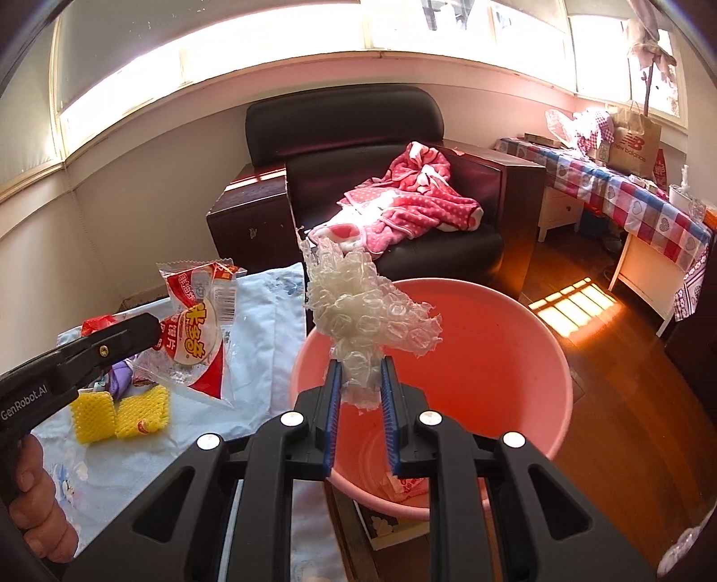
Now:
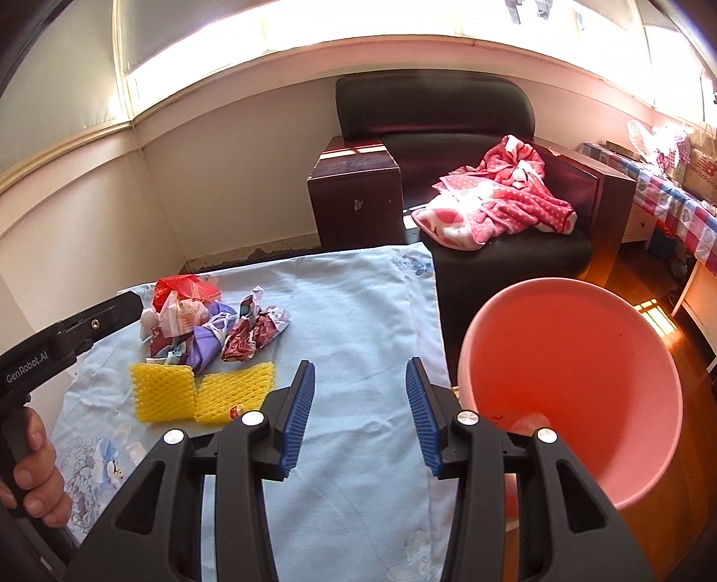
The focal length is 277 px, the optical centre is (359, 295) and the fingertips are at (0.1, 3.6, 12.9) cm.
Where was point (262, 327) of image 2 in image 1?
[161, 355]
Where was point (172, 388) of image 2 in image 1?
[98, 412]
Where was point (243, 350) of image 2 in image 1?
[147, 375]
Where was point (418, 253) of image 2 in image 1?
[292, 274]
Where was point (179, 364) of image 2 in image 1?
[102, 391]
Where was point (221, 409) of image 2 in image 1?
[132, 424]
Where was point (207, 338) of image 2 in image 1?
[122, 368]
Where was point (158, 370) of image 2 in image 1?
[87, 397]
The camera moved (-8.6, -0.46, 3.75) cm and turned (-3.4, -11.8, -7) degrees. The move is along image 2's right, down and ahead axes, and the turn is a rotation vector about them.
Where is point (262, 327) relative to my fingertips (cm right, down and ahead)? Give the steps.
Match in image 1: (161, 355)
Lens distortion: too large to triangulate
Estimated depth ≈ 26.6 cm
Right of the camera ≈ -9.8 cm
Down from the camera ≈ 3.3 cm
Offset = (right, down, depth) - fingertips = (-9.8, 3.3, 26.6) - (0.1, 3.6, 12.9) = (-9.9, -0.3, 13.7) cm
Between the fingers? no
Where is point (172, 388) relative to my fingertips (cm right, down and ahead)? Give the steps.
Match in image 1: (98, 412)
Lens distortion: too large to triangulate
Estimated depth ≈ 20.6 cm
Right of the camera ≈ -17.7 cm
Down from the camera ≈ 8.9 cm
Offset = (right, down, depth) - fingertips = (-17.7, 8.9, 20.6) - (0.1, 3.6, 12.9) = (-17.8, 5.3, 7.7) cm
Between the fingers? no
